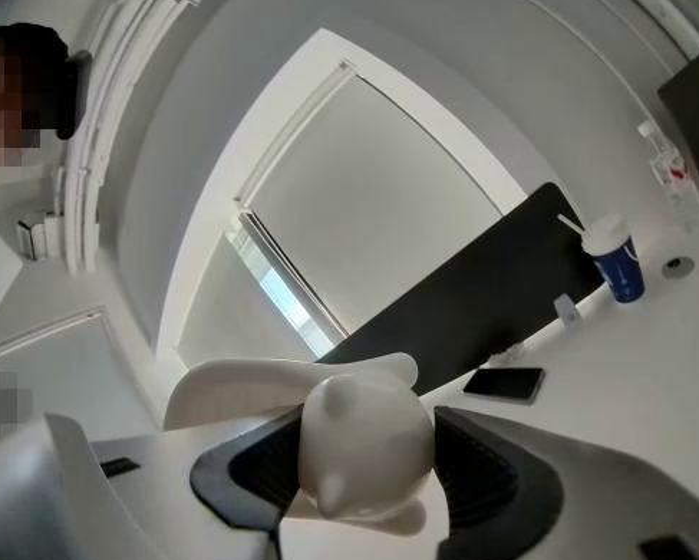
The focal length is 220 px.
- Which is nearer to the camera, would you say: pixel (518, 266) or pixel (427, 194)?
a) pixel (518, 266) b) pixel (427, 194)
- a
- What is the depth value of pixel (327, 98)?
a) 68.9 centimeters b) 41.7 centimeters c) 113.9 centimeters
- a
- Verify: pixel (475, 431) has smaller depth from the camera than pixel (412, 241).
a) No b) Yes
- b
- From where the camera sits, does pixel (224, 287) lie nearer than pixel (428, 134)?
a) No b) Yes
- a
